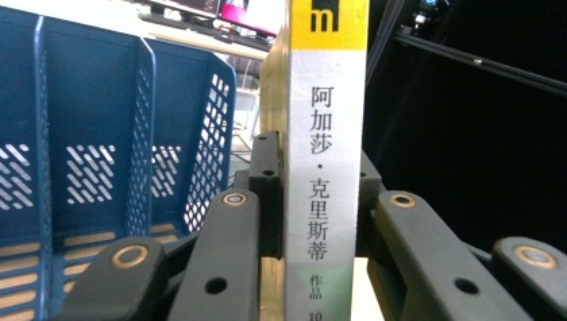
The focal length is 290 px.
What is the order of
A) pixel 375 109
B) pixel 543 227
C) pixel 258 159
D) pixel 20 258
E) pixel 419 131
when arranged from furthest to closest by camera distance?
pixel 375 109, pixel 419 131, pixel 543 227, pixel 20 258, pixel 258 159

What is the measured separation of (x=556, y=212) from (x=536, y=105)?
385 mm

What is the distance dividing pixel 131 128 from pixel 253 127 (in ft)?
6.186

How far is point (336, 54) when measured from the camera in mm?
65

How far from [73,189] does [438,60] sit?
4.827ft

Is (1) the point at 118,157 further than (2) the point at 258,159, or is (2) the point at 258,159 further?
(1) the point at 118,157

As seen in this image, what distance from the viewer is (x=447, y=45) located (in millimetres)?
1310

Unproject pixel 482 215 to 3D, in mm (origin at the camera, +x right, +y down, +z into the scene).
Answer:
(840, 231, 1226)

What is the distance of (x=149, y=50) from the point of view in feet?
0.896

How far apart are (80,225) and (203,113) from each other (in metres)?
0.227

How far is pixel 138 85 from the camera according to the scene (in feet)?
1.055

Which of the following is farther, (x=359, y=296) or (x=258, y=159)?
(x=359, y=296)

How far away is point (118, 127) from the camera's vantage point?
0.347 m

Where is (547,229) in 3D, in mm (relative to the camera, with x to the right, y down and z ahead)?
(947, 249, 1045)

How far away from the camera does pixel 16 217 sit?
34.2 centimetres

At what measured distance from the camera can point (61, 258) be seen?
35.6 cm

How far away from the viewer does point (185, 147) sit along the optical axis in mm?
411

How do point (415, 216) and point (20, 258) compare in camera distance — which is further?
point (20, 258)

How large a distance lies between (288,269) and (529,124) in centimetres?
136.7

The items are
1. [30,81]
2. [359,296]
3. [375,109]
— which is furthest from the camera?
[375,109]

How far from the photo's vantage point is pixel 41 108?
225mm

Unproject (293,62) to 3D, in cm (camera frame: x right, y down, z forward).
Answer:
(0.2, -2.2, 6.6)

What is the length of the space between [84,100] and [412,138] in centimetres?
147.7
